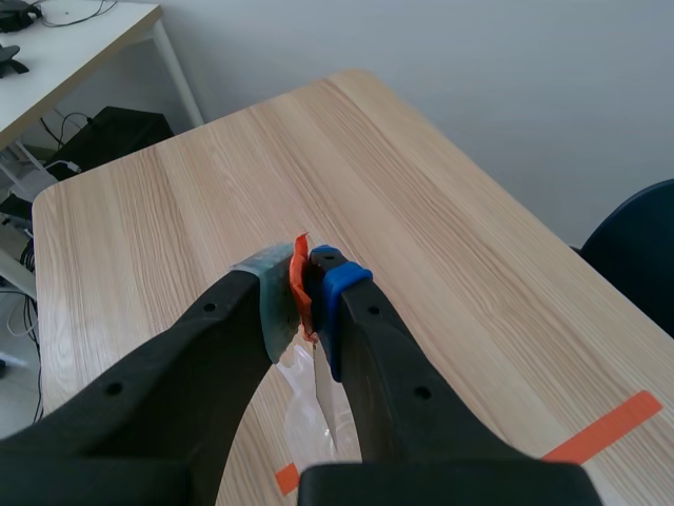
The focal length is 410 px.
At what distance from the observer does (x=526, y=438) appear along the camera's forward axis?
370mm

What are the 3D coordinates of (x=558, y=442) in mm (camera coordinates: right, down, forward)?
(193, 172, 366)

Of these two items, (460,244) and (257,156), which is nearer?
(460,244)

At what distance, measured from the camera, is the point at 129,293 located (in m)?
0.516

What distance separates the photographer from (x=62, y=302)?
52.0 centimetres

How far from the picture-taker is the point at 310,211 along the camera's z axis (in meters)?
0.559

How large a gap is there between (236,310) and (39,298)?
1.890 feet

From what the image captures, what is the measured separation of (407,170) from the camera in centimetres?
58.3

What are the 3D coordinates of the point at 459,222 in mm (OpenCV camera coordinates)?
(146, -35, 519)

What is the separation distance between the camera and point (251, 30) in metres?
0.974

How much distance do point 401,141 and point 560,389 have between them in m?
0.392

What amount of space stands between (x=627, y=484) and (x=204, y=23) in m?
1.156

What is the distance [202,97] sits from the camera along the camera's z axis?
3.918 ft

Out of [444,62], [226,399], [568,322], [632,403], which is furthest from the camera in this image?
[444,62]

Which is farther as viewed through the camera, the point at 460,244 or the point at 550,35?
the point at 550,35

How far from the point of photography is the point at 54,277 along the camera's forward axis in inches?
21.48

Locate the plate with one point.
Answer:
(321,395)

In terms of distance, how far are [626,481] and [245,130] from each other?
2.141 ft
